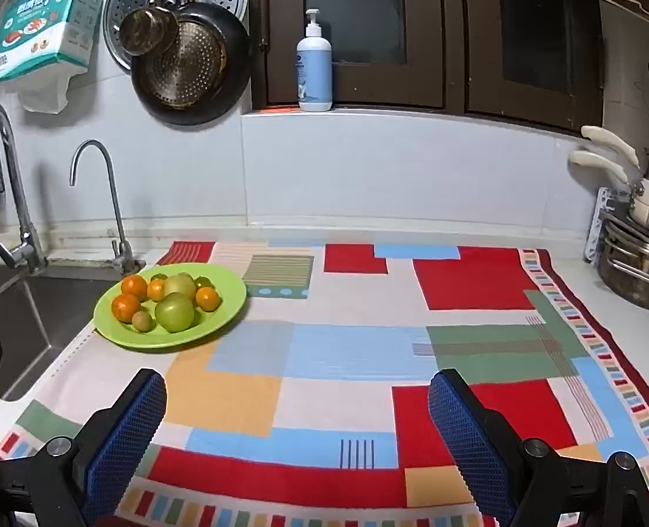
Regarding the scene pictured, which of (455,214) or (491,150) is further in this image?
(455,214)

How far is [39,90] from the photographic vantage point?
1.570ft

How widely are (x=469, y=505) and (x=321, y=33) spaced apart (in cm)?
67.3

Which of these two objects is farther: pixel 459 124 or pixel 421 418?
pixel 459 124

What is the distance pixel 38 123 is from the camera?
0.57 meters

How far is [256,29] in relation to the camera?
55.1 centimetres

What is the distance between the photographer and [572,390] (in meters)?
0.32

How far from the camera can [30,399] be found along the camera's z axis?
0.890ft

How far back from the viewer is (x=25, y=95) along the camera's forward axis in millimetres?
486

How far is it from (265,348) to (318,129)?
1.243 feet

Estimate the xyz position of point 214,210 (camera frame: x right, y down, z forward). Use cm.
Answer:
(-20.8, -10.2, 65.5)

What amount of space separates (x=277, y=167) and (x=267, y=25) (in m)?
0.28

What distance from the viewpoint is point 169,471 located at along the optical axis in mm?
243

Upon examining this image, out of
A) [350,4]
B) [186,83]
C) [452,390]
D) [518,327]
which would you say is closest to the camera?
[452,390]

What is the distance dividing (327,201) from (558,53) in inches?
23.76

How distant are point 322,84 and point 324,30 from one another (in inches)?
5.27

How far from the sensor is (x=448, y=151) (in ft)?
1.94

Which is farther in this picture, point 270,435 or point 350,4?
point 350,4

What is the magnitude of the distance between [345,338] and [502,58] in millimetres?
609

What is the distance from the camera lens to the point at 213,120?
580mm

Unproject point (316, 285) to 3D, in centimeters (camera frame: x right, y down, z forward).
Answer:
(-1.2, 3.3, 54.5)

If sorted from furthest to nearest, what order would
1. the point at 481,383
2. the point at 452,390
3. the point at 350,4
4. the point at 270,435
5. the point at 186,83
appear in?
1. the point at 350,4
2. the point at 186,83
3. the point at 481,383
4. the point at 270,435
5. the point at 452,390

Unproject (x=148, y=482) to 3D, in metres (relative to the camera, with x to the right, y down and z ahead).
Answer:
(-0.141, 0.181, 0.228)
